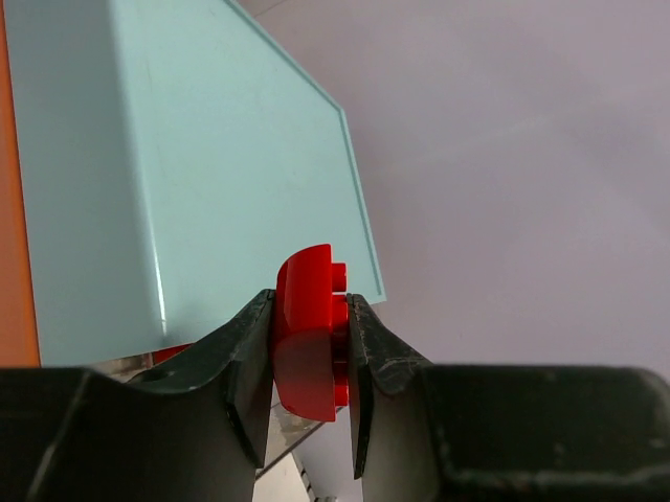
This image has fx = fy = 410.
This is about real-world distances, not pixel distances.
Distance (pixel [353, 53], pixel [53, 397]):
54.9 centimetres
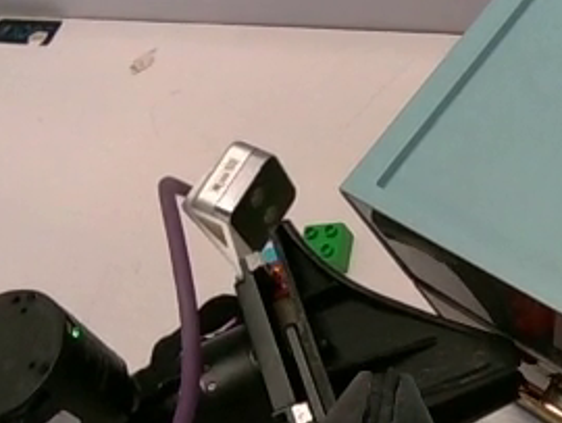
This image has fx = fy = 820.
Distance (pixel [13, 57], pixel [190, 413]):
71.9 centimetres
